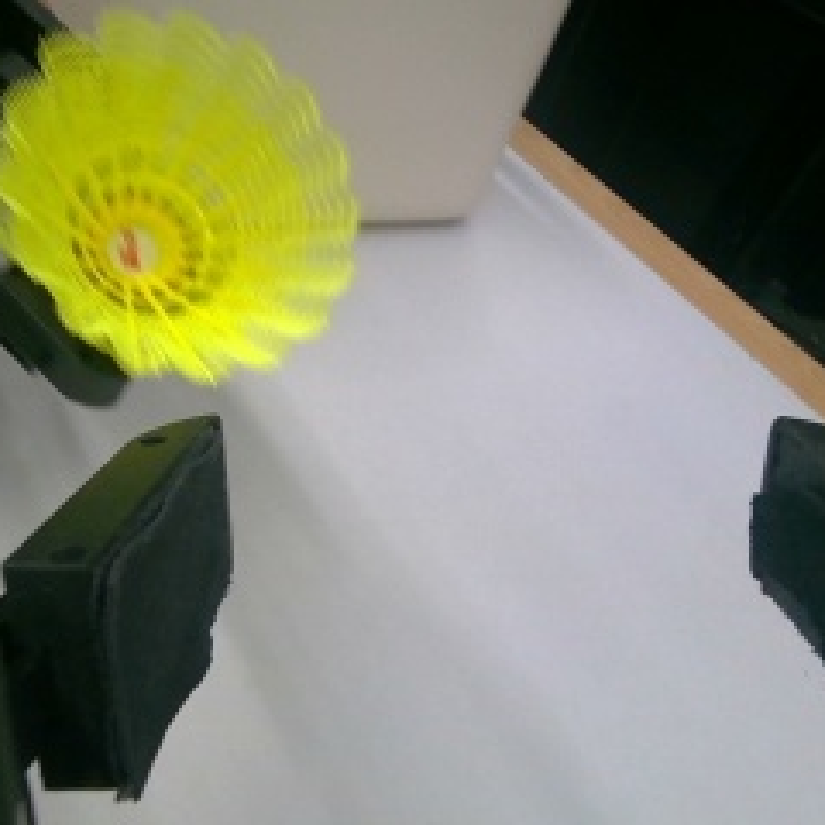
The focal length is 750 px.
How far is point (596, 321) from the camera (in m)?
0.424
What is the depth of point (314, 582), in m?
0.248
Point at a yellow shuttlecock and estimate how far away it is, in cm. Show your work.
Pixel: (159, 194)
Edges: (59, 307), (288, 79)
Size in pixels = sqrt((288 - 59)^2 + (307 - 79)^2) = 323 px
Physical size: about 6.4 cm
Distance = focal length * physical size / size in pixels = 750 * 6.4 / 323 = 14.9 cm
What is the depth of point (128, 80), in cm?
14.3
